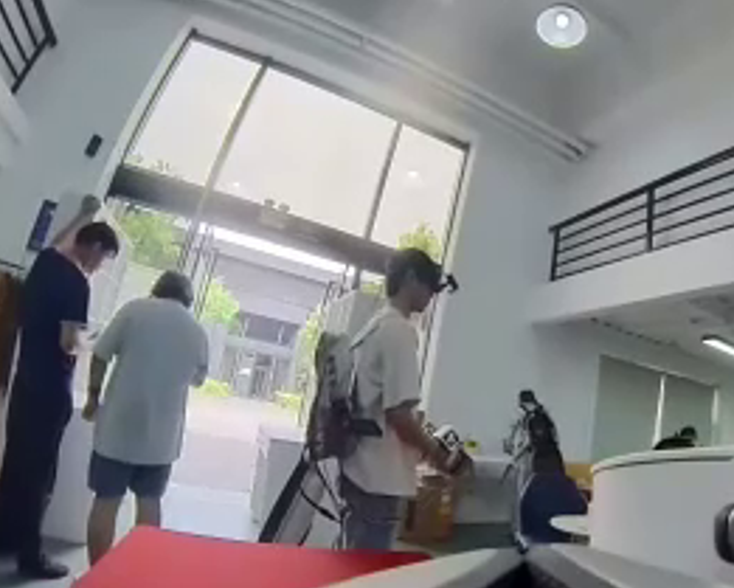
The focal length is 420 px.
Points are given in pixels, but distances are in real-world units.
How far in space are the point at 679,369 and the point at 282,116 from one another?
18.982 ft

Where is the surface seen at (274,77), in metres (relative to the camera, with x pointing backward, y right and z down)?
(-4.168, -0.981, -2.107)

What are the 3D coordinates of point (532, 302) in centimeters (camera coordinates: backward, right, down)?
(-421.6, 171.8, 6.7)

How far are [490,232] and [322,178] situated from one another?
1735 mm

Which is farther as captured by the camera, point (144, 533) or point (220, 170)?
point (220, 170)

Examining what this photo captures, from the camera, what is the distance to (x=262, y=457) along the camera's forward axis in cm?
284.5

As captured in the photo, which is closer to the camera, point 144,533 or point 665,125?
point 144,533

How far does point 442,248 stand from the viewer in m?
4.260

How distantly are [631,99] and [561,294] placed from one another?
2.306 metres

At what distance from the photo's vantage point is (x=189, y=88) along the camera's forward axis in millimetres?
3901

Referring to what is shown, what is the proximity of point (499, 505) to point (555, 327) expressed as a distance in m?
1.988

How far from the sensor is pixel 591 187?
13.367ft

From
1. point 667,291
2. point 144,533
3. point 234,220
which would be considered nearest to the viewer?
point 144,533

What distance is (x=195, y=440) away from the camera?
3617 millimetres

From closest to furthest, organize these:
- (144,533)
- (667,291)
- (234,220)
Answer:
(144,533), (667,291), (234,220)

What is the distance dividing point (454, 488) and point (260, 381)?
1.936m

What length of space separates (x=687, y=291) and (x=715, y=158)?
1.149 metres

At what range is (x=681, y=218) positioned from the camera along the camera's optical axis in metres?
2.867

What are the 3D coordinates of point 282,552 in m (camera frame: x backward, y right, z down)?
(-0.767, -0.190, 0.493)

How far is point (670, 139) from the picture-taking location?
3114 millimetres

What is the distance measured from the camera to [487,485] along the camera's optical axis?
11.514ft

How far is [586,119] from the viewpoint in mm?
4431

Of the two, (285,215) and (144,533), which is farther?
(285,215)
